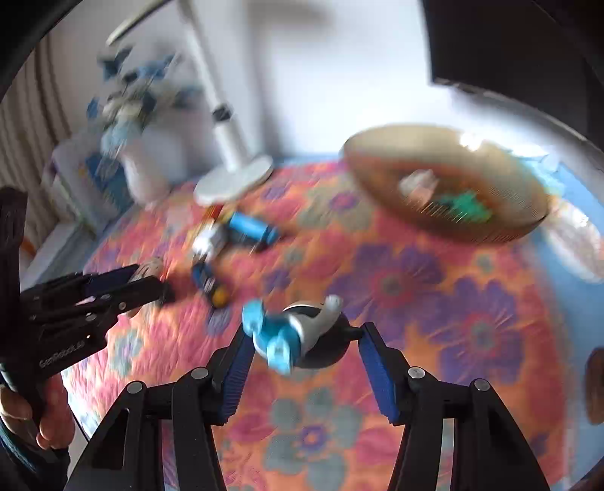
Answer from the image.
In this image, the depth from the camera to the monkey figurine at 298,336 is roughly 4 inches.
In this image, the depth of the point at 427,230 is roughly 8 inches.
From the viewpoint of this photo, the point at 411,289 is 7 inches away.
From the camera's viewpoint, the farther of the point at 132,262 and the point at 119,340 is the point at 132,262.
